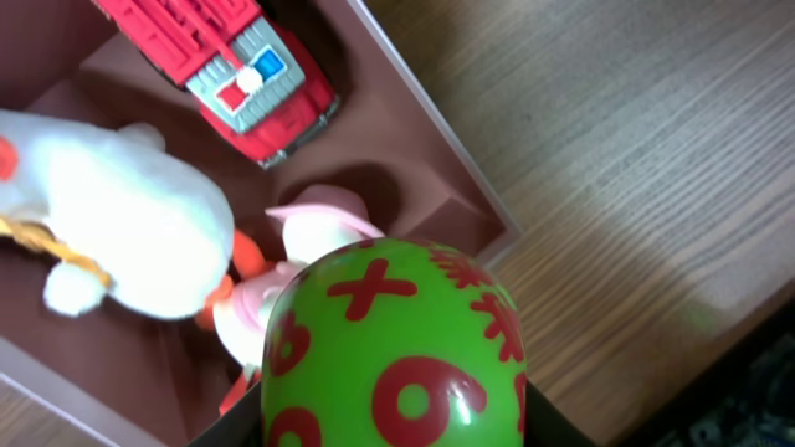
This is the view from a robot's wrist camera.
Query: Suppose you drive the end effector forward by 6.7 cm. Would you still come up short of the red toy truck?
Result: Yes
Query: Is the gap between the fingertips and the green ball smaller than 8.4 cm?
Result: Yes
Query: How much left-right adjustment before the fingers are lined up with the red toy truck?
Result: Left 6.5 cm
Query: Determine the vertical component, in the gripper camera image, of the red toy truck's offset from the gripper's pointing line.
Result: Up 6.3 cm
